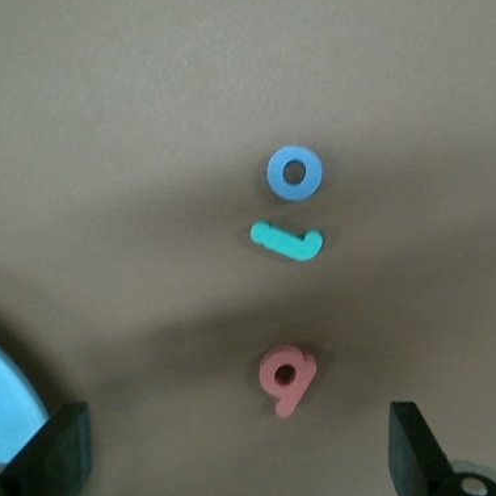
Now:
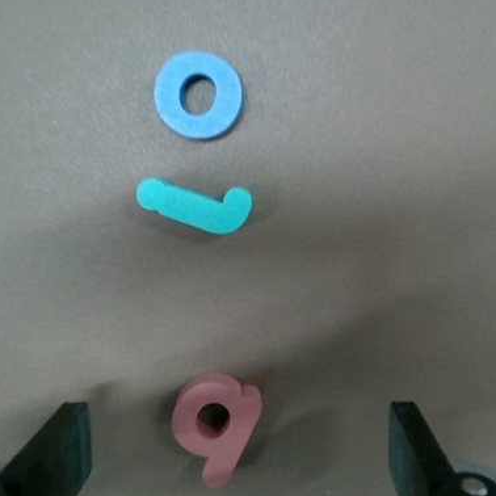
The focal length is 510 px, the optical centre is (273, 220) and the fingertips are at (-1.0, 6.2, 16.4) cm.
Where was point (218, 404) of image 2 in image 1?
[289, 365]
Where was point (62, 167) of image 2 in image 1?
[202, 210]
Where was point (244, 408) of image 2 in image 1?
[305, 369]
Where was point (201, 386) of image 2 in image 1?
[279, 354]
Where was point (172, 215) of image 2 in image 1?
[271, 247]
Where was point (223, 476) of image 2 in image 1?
[289, 411]
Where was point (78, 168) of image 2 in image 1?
[213, 212]
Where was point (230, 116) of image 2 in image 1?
[313, 187]
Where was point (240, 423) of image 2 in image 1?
[302, 377]
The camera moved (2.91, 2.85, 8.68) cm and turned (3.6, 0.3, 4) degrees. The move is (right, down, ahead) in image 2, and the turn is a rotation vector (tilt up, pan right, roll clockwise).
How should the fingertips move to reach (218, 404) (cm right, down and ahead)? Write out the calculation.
In image 1: (289, 365)
Lens distortion: small
Without the rotation = (289, 365) rotated by (-3.6, -0.3, -4) degrees = (298, 399)
Disparity in x = 298 − 218 = 80 px
Pixels from centre = 298 − 273 = 25 px
Depth = (focal length × move right − pixels from centre × move ahead) / disparity = (510 × 2.91 − 25 × 8.68) / 80 = (1484.1 − 217) / 80 = 1267.1 / 80 = 15.8 cm
Right of the camera = (x − centre x) × depth / focal length = (218 − 273) × 15.8 / 510 = -1.7 cm
Down from the camera = (y − centre y) × depth / focal length = (404 − 220) × 15.8 / 510 = 5.7 cm
Offset = (right, down, depth) − fingertips = (-1.7, 5.7, 15.8) − (-1.0, 6.2, 16.4) = (-0.7, -0.5, -0.6) cm
Between the fingers? yes
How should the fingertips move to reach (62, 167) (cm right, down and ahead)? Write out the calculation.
In image 1: (202, 210)
Lens distortion: small
Without the rotation = (202, 210) rotated by (-3.6, -0.3, -4) degrees = (200, 247)
Disparity in x = 200 − 62 = 138 px
Pixels from centre = 200 − 273 = -73 px
Depth = (focal length × move right − pixels from centre × move ahead) / disparity = (510 × 2.91 − (-73) × 8.68) / 138 = (1484.1 − (-633.64)) / 138 = 2117.74 / 138 = 15.3 cm
Right of the camera = (x − centre x) × depth / focal length = (62 − 273) × 15.3 / 510 = -6.3 cm
Down from the camera = (y − centre y) × depth / focal length = (167 − 220) × 15.3 / 510 = -1.6 cm
Offset = (right, down, depth) − fingertips = (-6.3, -1.6, 15.3) − (-1.0, 6.2, 16.4) = (-5.3, -7.8, -1.1) cm
Between the fingers? no
